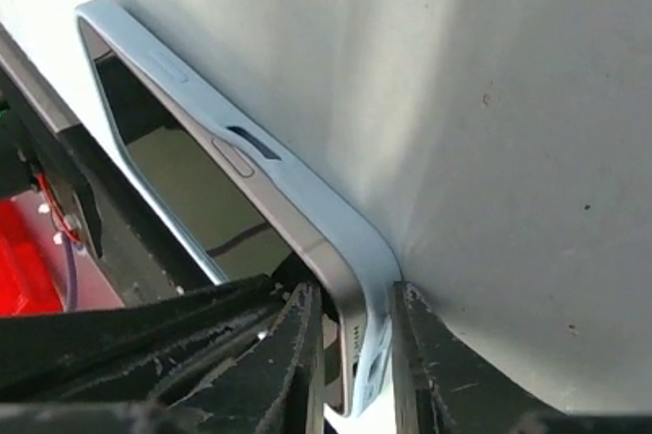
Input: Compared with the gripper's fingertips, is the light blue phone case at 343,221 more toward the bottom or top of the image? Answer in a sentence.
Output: The light blue phone case at 343,221 is nearer the top of the image than the gripper's fingertips.
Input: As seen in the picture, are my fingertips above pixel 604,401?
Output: Yes.
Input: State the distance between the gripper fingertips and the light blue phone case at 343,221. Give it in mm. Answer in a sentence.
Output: Measured from the fingertips, the light blue phone case at 343,221 is 13 mm away.
